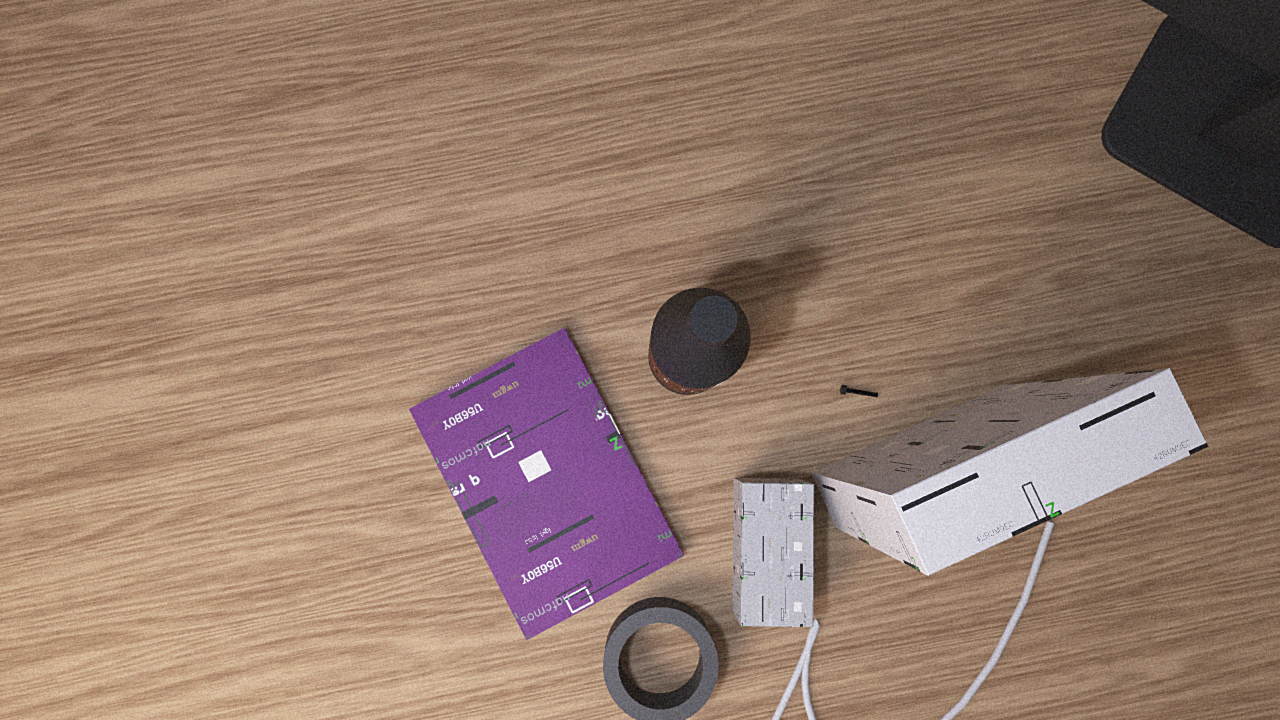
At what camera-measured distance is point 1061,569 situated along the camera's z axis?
0.84 metres

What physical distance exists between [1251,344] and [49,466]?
45.95 inches

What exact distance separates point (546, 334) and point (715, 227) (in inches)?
7.70

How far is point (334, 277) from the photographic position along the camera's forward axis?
0.86 meters

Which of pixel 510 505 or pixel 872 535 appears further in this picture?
pixel 510 505

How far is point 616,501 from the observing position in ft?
2.72

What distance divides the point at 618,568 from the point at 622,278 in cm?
27.7

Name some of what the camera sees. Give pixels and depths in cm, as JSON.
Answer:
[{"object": "box", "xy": [1007, 464], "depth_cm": 58.0}]

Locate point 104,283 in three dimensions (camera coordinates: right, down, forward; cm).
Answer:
(-52.2, -7.5, 86.0)

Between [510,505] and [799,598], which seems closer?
[799,598]

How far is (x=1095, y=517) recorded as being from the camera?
0.85 metres

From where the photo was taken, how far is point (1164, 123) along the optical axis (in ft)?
2.83

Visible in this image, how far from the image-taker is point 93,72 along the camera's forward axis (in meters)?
0.88

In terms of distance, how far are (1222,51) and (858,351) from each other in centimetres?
46.7

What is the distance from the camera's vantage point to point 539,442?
83.2 centimetres

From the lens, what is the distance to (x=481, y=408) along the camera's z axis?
835 mm

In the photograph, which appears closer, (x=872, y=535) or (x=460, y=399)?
(x=872, y=535)

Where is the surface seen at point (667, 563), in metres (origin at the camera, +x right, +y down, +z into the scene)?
(0.026, 0.190, 0.825)
